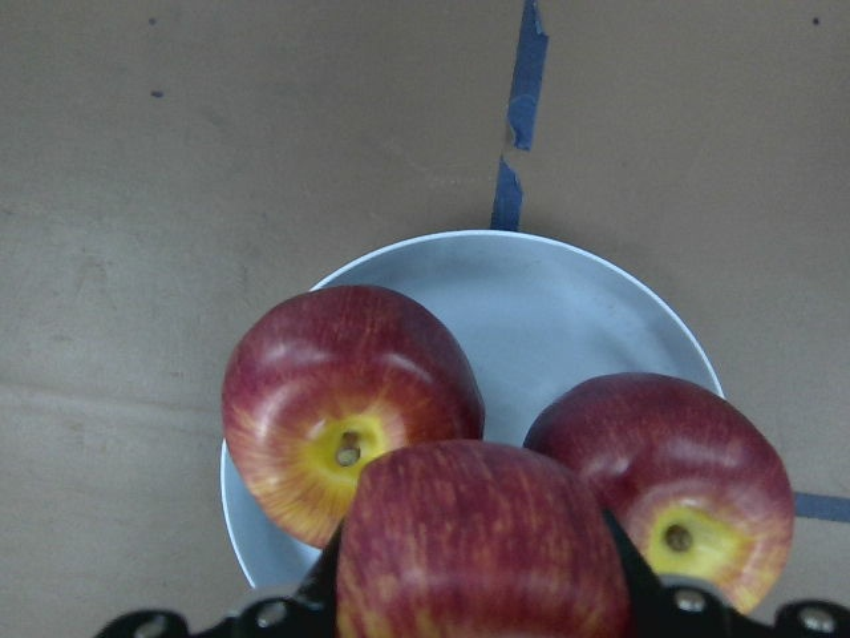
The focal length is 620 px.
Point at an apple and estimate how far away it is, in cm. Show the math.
Pixel: (347, 375)
Opposite edges: (237, 468), (444, 325)
Size in the image = √((444 − 237)² + (468 − 325)²) = 252 px
Physical size ≈ 7.0 cm
Depth = focal length × physical size / size in the image = 620 × 7.0 / 252 = 17.2 cm
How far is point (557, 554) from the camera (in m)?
0.112
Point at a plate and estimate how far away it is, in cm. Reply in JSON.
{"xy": [545, 315], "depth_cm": 22.2}
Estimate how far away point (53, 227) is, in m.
0.223
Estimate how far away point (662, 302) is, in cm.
20.7
